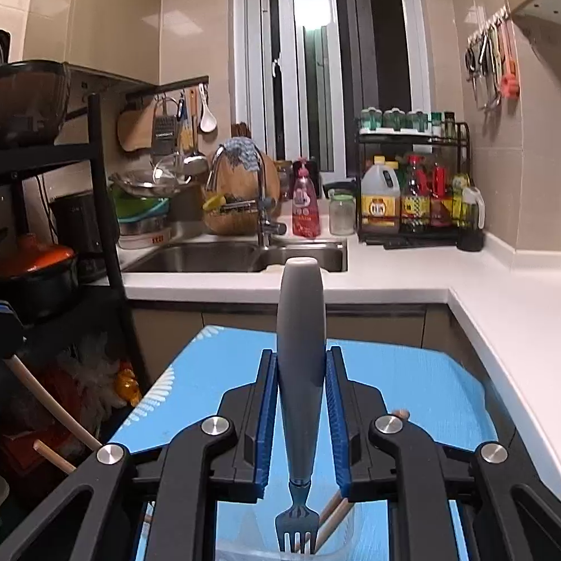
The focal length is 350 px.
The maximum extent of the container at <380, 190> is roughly twenty-six centimetres.
